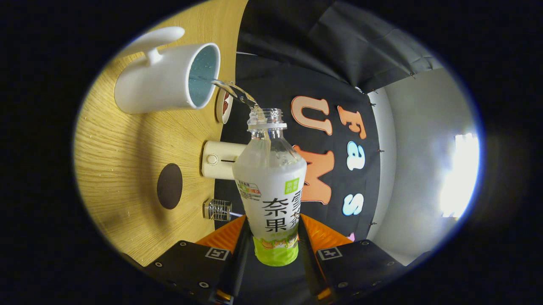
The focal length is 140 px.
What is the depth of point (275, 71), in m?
0.73
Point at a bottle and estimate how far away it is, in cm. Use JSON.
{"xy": [270, 166], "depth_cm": 8.2}
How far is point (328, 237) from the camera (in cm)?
8.7
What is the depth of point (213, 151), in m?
0.38
